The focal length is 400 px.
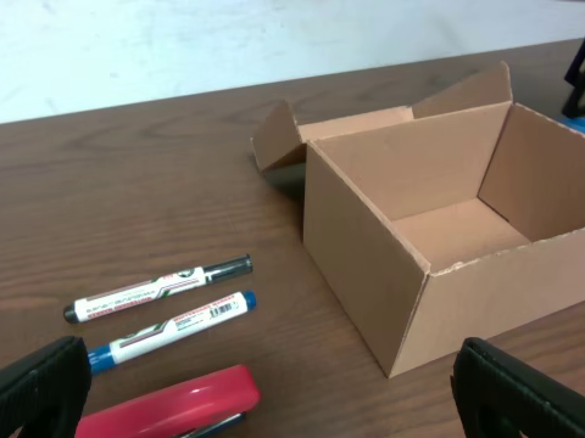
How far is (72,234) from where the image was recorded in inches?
13.56

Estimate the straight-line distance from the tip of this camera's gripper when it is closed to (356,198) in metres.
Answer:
0.152

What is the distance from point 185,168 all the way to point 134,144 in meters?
0.090

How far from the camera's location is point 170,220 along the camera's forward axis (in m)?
0.363

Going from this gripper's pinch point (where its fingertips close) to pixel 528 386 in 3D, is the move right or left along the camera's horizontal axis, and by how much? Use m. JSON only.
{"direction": "right", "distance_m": 0.049}

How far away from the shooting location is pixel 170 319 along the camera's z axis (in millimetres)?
280

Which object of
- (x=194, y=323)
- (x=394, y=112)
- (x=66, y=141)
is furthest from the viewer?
(x=66, y=141)

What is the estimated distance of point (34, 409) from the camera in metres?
0.072

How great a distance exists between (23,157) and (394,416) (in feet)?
1.532

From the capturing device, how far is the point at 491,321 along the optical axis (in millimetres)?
253

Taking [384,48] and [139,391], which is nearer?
[139,391]

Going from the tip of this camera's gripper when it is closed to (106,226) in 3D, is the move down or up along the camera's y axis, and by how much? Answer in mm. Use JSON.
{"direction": "up", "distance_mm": 27}

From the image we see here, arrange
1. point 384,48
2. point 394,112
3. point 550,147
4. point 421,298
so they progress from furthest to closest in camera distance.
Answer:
point 384,48 > point 394,112 > point 550,147 > point 421,298

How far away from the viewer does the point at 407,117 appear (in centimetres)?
41.5

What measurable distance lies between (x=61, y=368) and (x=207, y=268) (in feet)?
0.731

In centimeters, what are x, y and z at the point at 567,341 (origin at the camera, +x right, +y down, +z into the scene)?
(18.6, 8.3, 27.8)

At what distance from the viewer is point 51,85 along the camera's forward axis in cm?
50.3

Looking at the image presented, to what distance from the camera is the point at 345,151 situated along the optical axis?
11.77 inches

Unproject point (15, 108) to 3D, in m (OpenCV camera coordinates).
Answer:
(-0.370, -0.147, 0.502)

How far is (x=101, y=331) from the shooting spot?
0.269 metres

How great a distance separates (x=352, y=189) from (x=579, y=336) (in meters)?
0.195

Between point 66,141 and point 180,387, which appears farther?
point 66,141

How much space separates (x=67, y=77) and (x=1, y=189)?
19.3cm

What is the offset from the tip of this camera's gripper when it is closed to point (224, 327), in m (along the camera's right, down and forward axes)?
(-0.041, 0.043, 0.182)

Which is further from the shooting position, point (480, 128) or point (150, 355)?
point (480, 128)

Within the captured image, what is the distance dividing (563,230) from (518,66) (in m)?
0.491

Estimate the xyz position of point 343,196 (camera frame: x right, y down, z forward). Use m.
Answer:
(0.032, -0.014, 0.255)
